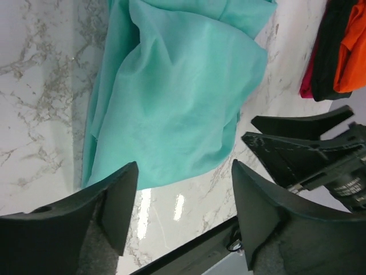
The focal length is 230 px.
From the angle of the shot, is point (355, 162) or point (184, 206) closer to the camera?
point (355, 162)

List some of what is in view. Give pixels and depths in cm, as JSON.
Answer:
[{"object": "black shirt", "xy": [329, 57], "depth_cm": 40.6}, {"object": "orange shirt", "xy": [354, 51], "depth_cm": 39.5}, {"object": "crimson shirt", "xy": [308, 80], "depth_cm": 44.2}, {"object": "teal shirt", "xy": [178, 97], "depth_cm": 19.8}]

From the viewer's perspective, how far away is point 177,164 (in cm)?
24.8

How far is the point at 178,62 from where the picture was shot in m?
0.18

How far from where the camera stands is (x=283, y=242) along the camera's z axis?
0.227ft

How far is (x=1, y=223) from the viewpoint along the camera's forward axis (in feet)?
0.14

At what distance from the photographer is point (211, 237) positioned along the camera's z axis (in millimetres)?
475

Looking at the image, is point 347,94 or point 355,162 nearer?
point 355,162

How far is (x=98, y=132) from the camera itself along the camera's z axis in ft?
0.64

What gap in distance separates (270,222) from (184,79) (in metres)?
0.14

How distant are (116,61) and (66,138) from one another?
0.270 ft

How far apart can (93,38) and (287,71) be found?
34.0cm

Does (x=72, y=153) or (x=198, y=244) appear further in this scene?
(x=198, y=244)

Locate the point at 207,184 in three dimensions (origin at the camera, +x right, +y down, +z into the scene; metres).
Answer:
(0.036, 0.077, 0.380)

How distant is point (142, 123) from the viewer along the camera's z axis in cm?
19.3

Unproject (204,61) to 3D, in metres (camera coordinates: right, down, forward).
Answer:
(0.016, -0.069, 0.201)

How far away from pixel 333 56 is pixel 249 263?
0.43 m

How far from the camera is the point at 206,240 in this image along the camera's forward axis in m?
0.47
